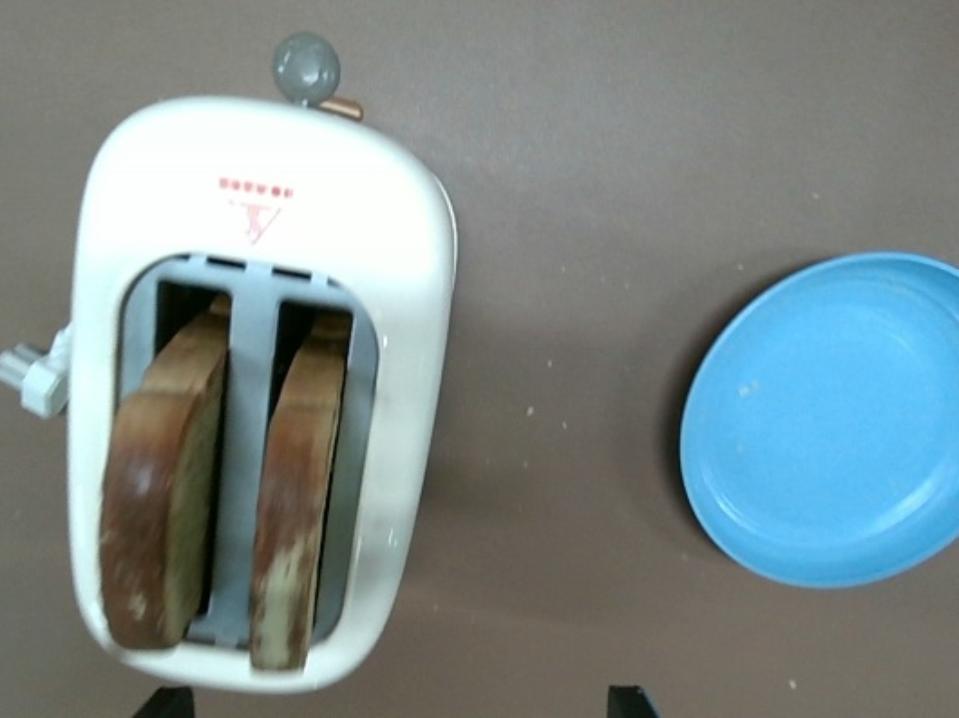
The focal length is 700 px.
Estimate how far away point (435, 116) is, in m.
0.362
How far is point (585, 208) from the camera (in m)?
0.377
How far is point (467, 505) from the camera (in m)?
0.429
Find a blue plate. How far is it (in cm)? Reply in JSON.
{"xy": [853, 409], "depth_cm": 40.5}
